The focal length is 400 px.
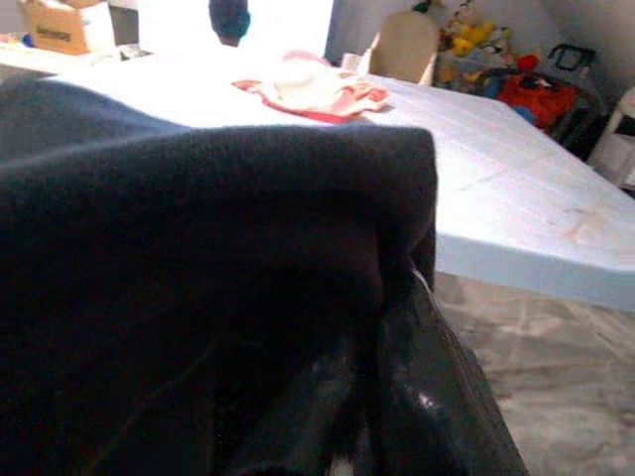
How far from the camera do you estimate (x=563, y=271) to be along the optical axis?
35.1 cm

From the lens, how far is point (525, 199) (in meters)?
0.445

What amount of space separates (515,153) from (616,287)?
301mm

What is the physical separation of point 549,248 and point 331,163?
1.201 feet

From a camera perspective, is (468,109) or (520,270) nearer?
(520,270)

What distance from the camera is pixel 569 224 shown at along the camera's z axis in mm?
412

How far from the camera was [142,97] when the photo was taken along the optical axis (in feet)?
1.737

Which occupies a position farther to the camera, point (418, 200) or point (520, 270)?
point (520, 270)

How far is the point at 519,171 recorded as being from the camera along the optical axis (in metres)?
0.530

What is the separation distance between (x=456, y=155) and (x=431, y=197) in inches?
19.74

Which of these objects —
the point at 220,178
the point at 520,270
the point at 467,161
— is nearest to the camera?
the point at 220,178

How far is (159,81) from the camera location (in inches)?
24.11

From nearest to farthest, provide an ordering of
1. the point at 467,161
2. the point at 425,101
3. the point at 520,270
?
the point at 520,270
the point at 467,161
the point at 425,101

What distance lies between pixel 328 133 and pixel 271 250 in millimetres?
20

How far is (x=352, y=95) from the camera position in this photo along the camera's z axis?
1.930ft

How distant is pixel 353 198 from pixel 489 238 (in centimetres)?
31.8

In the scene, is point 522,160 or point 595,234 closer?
point 595,234

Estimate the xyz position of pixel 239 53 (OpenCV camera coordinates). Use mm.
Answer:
(-179, -422, 927)

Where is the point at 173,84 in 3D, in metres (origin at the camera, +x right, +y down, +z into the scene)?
(-0.218, -0.228, 0.606)

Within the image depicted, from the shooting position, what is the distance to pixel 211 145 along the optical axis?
5.7cm

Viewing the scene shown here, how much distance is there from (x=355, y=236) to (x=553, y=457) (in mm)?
1242

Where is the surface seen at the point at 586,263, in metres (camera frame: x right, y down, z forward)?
(0.240, 0.026, 0.351)

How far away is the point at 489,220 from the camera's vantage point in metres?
0.378
